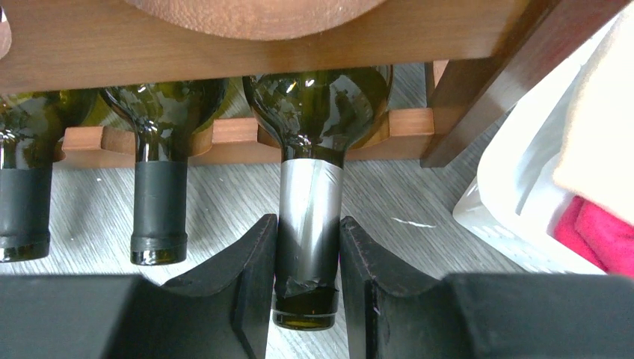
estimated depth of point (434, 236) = 19.2cm
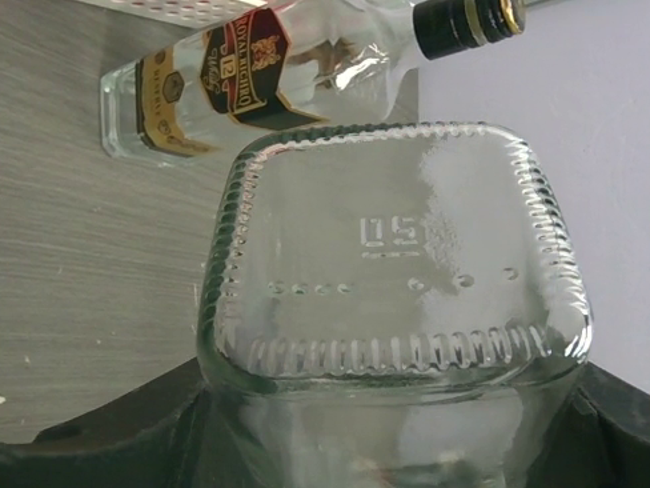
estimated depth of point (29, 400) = 35.1cm
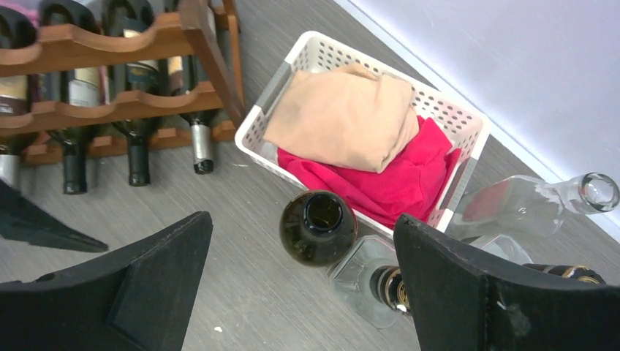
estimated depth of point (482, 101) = 52.0cm
